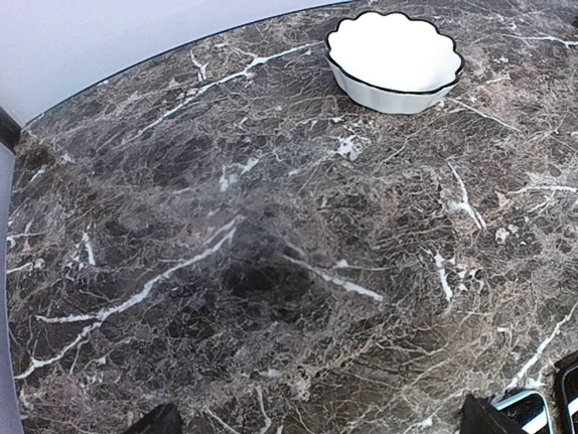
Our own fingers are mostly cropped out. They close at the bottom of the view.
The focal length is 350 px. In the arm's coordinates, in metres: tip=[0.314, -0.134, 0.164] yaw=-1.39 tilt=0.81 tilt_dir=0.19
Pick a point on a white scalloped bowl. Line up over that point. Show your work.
White scalloped bowl: at (393, 62)
Going straight down, the gripper lands at: (324, 397)
Offset right in the picture ~ 0.084 m
Offset up in the picture ~ 0.320 m
Picture right, in the arm's axes = (cos(yaw), sin(yaw)) = (cos(-1.39), sin(-1.39)) = (0.180, -0.984)
Picture up, in the arm's axes = (-sin(yaw), cos(yaw)) = (0.984, 0.180)
Move = offset right * picture right + offset up * picture up = 0.084 * (0.180, -0.984) + 0.320 * (0.984, 0.180) = (0.330, -0.025) m
Target = tip + move = (0.314, -0.134) + (0.330, -0.025) = (0.644, -0.159) m
Length of the move = sqrt(0.330**2 + (-0.025)**2) = 0.331 m
Lined up before the move (within 0.02 m)? 0.331 >= 0.02, so no
